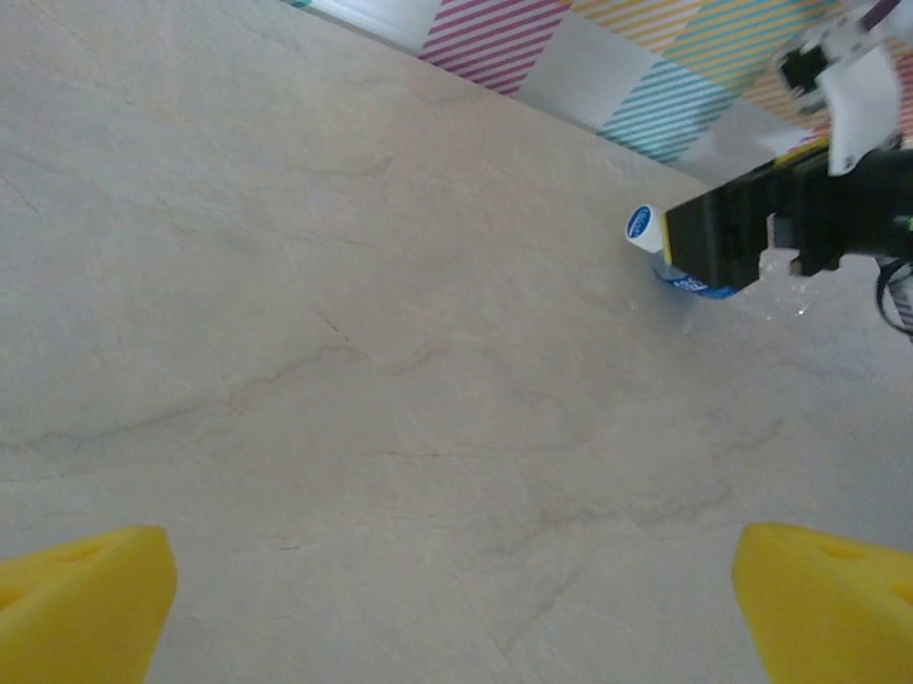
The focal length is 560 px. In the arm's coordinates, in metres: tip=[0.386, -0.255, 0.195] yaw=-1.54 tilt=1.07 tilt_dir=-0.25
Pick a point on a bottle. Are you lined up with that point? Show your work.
Bottle: at (645, 224)
Spot straight below the gripper: (261, 630)
Error right in the image ≈ 0.235 m
Error up in the image ≈ 0.282 m
Image right, in the arm's axes = (cos(yaw), sin(yaw)) = (cos(-1.54), sin(-1.54)) = (0.031, -1.000)
Image up, in the arm's axes = (-sin(yaw), cos(yaw)) = (1.000, 0.031)
Move = error right · image right + error up · image up = 0.235 · (0.031, -1.000) + 0.282 · (1.000, 0.031) = (0.289, -0.226) m
Target = tip + move = (0.386, -0.255) + (0.289, -0.226) = (0.675, -0.481) m
Length of the move = √(0.289² + (-0.226)²) = 0.367 m
Lined up (within 0.02 m)? 0.367 ≥ 0.02, so no
